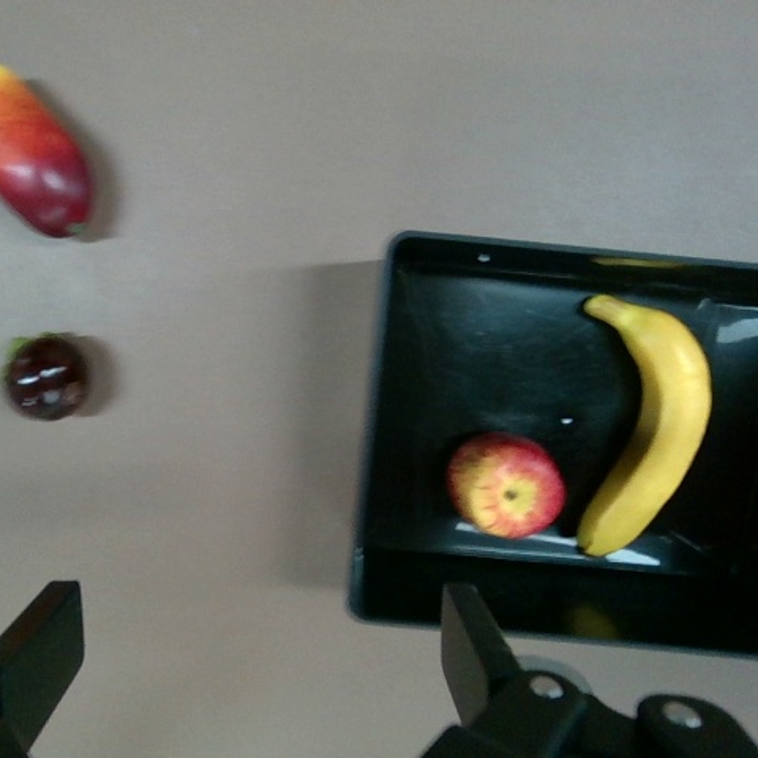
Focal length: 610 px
Question: I'm teleoperating. How do I nudge the gripper in its own frame to get to the box seen at (484,340)?
Answer: Right by 0.146 meters, up by 0.070 meters and forward by 0.298 meters.

